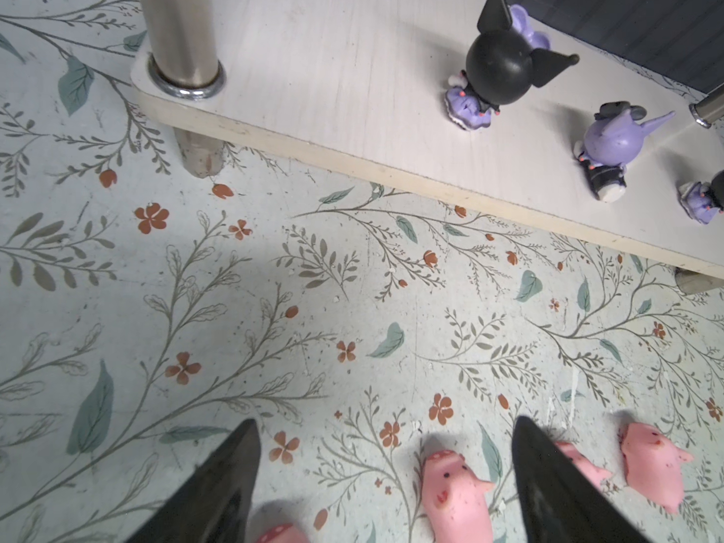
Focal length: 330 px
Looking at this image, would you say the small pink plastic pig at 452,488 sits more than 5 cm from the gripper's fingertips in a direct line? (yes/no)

yes

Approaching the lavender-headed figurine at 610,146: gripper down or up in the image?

up

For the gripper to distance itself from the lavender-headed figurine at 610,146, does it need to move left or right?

left

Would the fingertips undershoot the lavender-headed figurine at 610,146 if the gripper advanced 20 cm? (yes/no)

no

